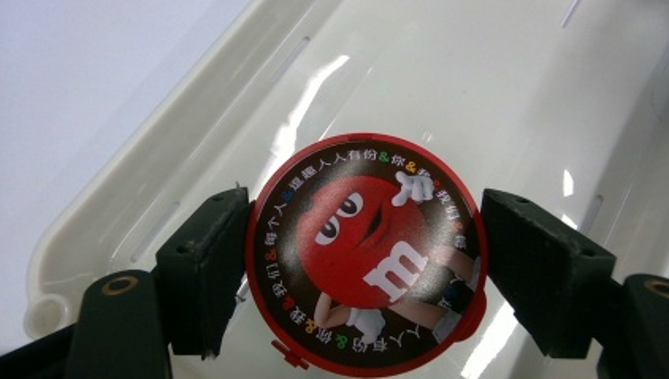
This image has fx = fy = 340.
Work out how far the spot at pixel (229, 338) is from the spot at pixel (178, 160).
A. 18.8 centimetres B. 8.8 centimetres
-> B
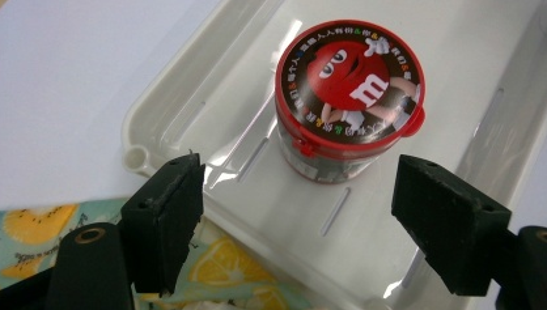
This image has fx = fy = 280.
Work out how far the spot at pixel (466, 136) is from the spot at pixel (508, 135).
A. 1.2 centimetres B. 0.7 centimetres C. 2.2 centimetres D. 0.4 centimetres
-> C
